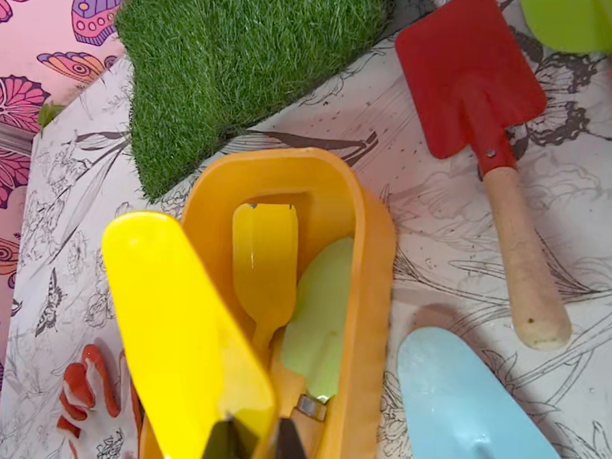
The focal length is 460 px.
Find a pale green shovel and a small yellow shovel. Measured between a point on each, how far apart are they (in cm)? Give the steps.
Pale green shovel: pixel (323, 315), depth: about 31.8 cm
Small yellow shovel: pixel (263, 265), depth: about 35.2 cm
Difference in the image plane: about 4.9 cm
Depth difference = 35.2 - 31.8 = 3.4 cm
Distance = sqrt(difference in the image plane^2 + depth difference^2) = sqrt(4.9^2 + 3.4^2) = 6.0 cm
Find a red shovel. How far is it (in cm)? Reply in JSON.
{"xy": [468, 74], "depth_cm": 28.3}
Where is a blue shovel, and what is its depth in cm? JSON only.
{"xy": [472, 443], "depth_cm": 24.5}
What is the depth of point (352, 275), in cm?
24.7
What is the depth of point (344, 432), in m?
0.233
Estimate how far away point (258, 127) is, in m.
0.423
